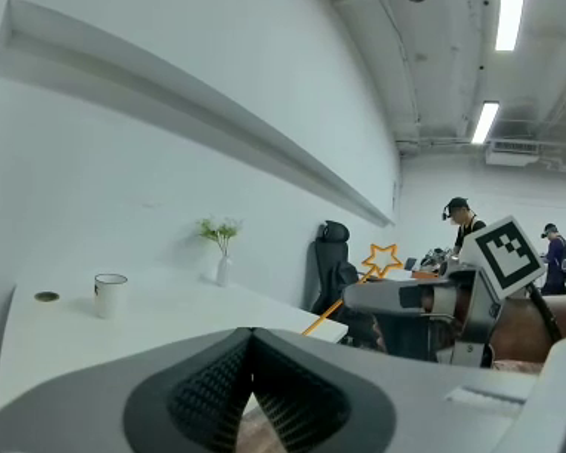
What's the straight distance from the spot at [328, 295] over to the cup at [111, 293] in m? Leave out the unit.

1.467

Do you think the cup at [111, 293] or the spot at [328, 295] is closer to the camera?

cup at [111, 293]

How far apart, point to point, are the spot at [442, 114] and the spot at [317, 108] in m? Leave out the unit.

3.403

